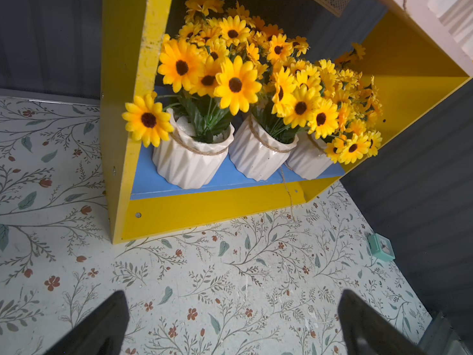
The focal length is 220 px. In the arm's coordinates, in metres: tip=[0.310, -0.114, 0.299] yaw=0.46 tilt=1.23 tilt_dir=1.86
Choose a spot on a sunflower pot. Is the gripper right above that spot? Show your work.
Sunflower pot: at (259, 155)
Going straight down, the gripper lands at: (139, 354)
Gap right in the image ≈ 0.086 m
Gap up in the image ≈ 0.213 m
Image right, in the arm's axes = (cos(yaw), sin(yaw)) = (cos(0.46), sin(0.46)) = (0.896, 0.444)
Image up, in the arm's axes = (-sin(yaw), cos(yaw)) = (-0.444, 0.896)
Move = gap right × image right + gap up × image up = 0.086 × (0.896, 0.444) + 0.213 × (-0.444, 0.896) = (-0.018, 0.229) m
Goal = tip + move = (0.310, -0.114) + (-0.018, 0.229) = (0.292, 0.115) m
Distance to move = √((-0.018)² + 0.229²) = 0.230 m
Lined up (within 0.02 m)? 0.230 ≥ 0.02, so no
